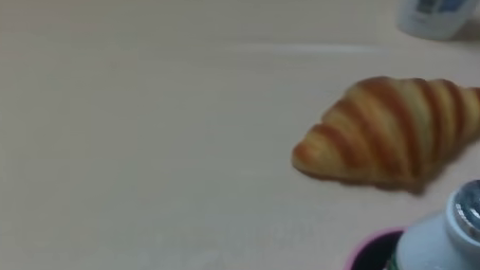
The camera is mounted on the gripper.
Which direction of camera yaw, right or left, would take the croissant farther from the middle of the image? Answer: left
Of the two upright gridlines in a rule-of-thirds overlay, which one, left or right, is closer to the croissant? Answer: right
